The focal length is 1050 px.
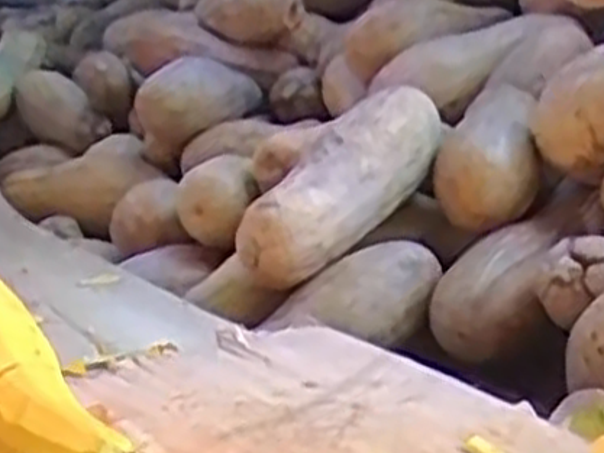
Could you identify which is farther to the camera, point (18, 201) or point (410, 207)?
point (18, 201)

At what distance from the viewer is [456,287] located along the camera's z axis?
1.089 meters

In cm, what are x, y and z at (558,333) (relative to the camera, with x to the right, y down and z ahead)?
(25.0, 10.5, 104.2)

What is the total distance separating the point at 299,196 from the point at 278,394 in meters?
0.350

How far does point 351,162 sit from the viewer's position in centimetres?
116.2

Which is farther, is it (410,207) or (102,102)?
(102,102)

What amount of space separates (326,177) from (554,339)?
0.294 metres

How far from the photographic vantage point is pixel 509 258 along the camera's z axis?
1.098 metres

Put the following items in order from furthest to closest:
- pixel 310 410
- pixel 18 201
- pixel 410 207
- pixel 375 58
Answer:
1. pixel 18 201
2. pixel 375 58
3. pixel 410 207
4. pixel 310 410

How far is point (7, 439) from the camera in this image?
60.9cm

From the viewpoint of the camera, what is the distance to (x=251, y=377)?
0.842m

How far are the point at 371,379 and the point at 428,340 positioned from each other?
0.324 m

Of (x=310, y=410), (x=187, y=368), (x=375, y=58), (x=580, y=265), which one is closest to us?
(x=310, y=410)

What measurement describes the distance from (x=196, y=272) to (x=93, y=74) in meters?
1.127

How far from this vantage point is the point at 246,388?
0.819 metres

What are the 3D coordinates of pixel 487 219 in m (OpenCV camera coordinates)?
(0.201, -0.008, 1.154)

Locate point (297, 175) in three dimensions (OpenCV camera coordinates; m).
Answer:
(-0.005, -0.055, 1.144)

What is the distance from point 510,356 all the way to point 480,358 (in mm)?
29

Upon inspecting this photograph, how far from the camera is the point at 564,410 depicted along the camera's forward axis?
0.756 m

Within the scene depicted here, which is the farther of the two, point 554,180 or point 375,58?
point 375,58

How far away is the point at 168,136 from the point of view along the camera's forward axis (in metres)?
1.796

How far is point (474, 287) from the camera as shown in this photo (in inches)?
42.56

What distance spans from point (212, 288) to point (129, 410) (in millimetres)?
392
